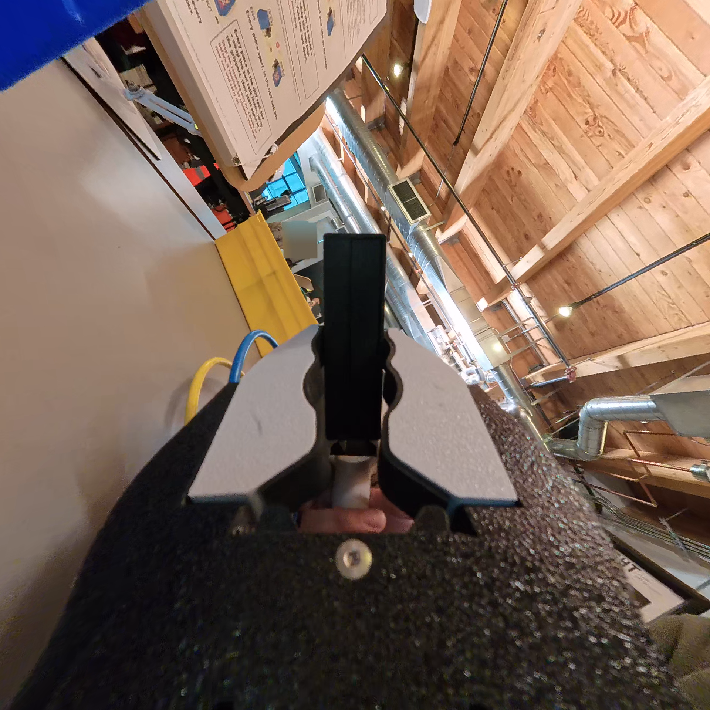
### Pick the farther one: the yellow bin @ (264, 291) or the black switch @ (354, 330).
The yellow bin

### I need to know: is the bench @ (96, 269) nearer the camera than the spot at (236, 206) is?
Yes

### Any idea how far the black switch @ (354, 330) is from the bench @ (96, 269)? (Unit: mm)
164 mm

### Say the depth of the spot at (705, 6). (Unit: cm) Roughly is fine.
161 cm

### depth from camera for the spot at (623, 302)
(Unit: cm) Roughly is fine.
279 cm

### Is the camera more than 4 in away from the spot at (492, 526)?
No

